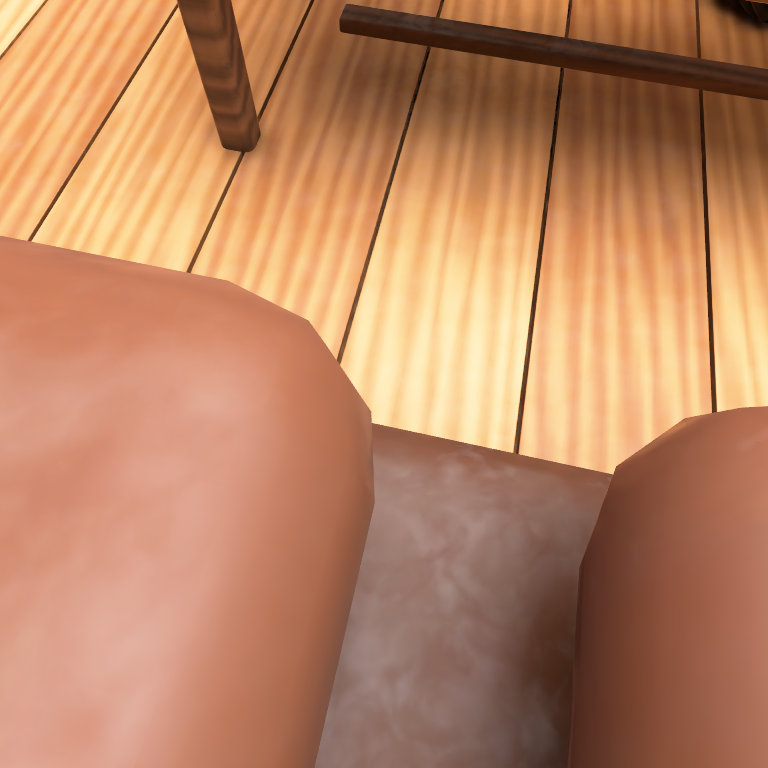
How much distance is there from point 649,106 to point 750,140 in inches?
7.20

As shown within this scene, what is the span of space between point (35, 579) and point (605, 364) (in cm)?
74.4

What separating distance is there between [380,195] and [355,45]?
0.384 meters

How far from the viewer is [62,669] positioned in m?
0.133

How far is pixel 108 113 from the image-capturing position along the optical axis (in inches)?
37.57

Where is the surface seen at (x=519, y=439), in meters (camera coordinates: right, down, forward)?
(0.179, 0.073, 0.713)

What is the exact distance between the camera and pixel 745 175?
36.14 inches

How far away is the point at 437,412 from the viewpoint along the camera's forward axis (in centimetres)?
72.4

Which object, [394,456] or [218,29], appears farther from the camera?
[218,29]

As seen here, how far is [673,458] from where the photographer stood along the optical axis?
0.204m

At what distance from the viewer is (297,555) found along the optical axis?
0.172m

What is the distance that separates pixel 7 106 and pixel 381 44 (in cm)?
68.8

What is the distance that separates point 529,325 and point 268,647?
28.42 inches

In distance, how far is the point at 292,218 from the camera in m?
0.860

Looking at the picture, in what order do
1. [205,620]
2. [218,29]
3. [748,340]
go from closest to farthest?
[205,620] → [218,29] → [748,340]

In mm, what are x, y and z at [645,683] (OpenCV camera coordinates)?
(83, 95, 172)

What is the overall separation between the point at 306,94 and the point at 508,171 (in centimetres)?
39.6

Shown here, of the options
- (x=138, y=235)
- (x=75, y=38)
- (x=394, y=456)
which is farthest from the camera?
(x=75, y=38)

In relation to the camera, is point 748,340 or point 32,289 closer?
point 32,289

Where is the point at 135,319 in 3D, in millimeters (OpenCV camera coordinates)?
(-82, -21, 179)

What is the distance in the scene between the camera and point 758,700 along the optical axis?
0.149 m

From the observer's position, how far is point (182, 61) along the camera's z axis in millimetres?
1013

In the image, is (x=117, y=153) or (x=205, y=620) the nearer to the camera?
(x=205, y=620)
